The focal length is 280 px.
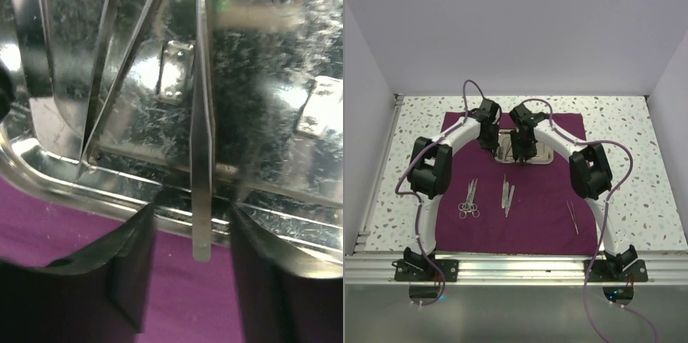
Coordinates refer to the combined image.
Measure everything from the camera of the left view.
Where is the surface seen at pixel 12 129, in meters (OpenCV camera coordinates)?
(-0.081, -0.021, 0.149)

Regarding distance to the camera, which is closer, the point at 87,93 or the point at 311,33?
the point at 311,33

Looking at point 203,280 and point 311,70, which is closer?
point 311,70

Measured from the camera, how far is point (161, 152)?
139 millimetres

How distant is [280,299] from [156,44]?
3.95 inches

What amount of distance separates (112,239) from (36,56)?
0.089m

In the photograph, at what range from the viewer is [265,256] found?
0.076 meters

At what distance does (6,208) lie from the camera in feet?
0.622

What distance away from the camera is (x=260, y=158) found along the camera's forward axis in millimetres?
129

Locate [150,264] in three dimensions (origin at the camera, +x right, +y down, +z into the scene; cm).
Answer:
(-1.0, 4.5, 13.7)

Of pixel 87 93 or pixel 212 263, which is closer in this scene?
pixel 87 93

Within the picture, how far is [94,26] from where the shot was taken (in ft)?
0.378

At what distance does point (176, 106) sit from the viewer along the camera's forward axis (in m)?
0.125

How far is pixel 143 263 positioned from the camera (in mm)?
117

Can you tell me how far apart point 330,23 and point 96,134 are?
0.110 metres

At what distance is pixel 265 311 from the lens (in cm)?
7.2

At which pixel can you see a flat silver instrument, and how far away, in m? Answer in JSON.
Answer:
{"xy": [202, 143], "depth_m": 0.126}

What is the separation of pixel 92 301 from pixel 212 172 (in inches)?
3.42
